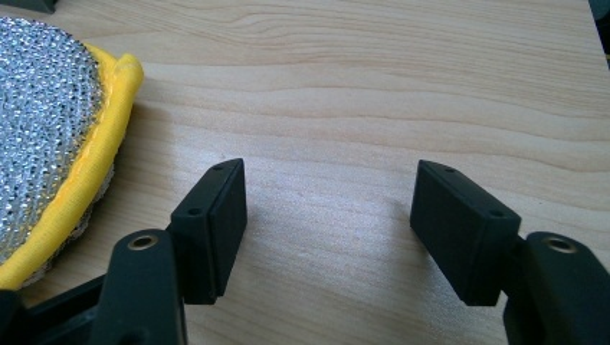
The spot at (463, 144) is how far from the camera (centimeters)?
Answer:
~12.6 cm.
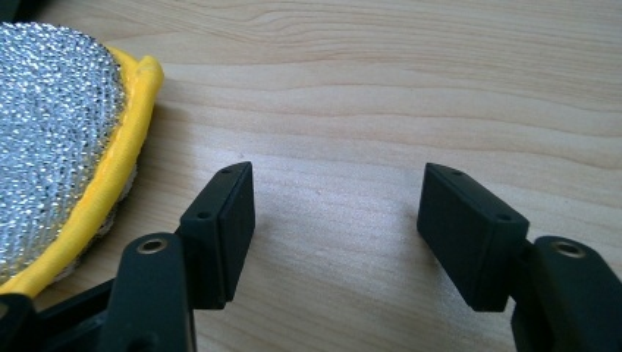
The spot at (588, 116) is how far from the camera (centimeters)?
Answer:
~12.8 cm.
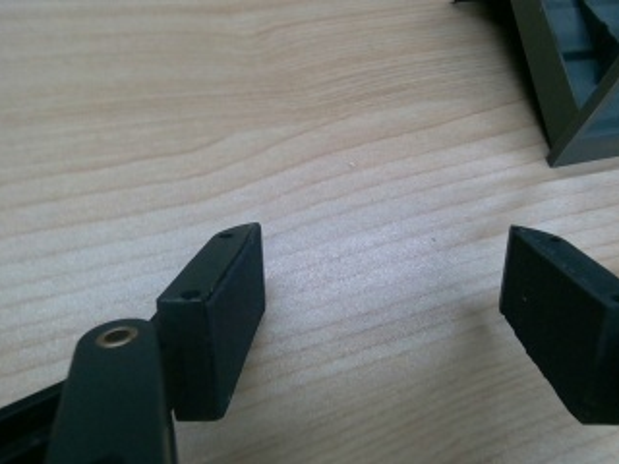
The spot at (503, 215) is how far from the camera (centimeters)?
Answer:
~12.7 cm.
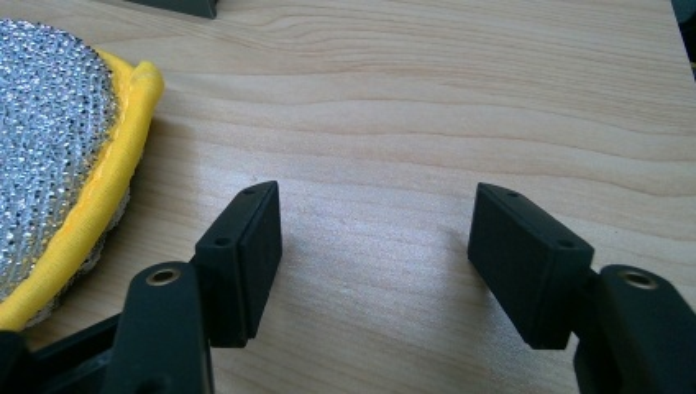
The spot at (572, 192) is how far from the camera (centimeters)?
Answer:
~12.1 cm.
